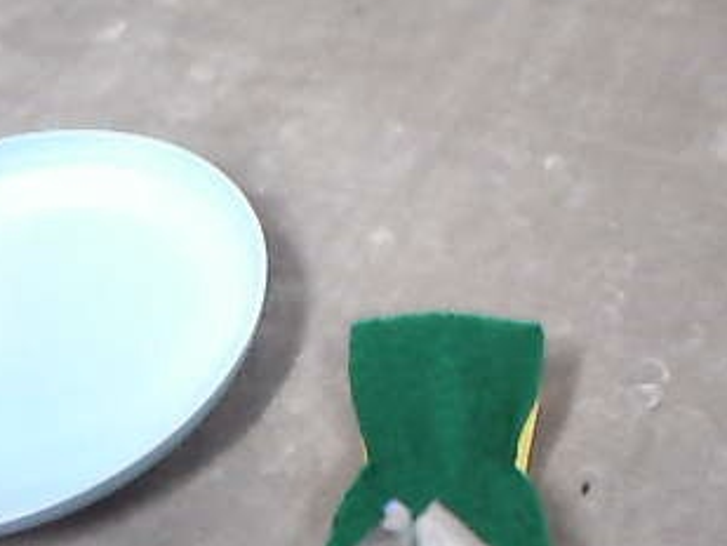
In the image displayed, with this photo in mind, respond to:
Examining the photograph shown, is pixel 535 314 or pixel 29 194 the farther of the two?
pixel 29 194

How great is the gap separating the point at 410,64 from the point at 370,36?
34 millimetres

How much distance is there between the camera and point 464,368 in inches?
13.47

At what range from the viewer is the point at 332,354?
0.402 meters

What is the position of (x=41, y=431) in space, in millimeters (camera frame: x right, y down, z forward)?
(-115, 57, 385)

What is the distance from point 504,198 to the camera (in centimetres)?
45.0

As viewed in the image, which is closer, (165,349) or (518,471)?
(518,471)

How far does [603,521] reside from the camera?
0.338 m

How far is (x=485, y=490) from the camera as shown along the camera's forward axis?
31.3 centimetres

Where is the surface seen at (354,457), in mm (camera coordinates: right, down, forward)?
(-3, 65, 368)

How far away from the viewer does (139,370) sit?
0.398 meters

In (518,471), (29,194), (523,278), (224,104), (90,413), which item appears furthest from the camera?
(224,104)

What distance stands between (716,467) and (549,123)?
0.191 m

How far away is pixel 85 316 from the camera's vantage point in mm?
422

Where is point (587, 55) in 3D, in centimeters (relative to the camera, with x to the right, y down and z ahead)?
(10.7, -10.4, 51.2)

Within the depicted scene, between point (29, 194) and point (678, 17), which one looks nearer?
point (29, 194)

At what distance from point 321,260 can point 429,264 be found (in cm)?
4.5

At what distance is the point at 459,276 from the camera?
0.422 m

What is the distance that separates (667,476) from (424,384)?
0.087 meters

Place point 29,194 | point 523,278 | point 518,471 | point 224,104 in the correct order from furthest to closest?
point 224,104 → point 29,194 → point 523,278 → point 518,471

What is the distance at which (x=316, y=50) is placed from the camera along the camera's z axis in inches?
21.29

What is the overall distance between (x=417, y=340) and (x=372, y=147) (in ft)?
0.504

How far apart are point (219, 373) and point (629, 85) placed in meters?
0.242
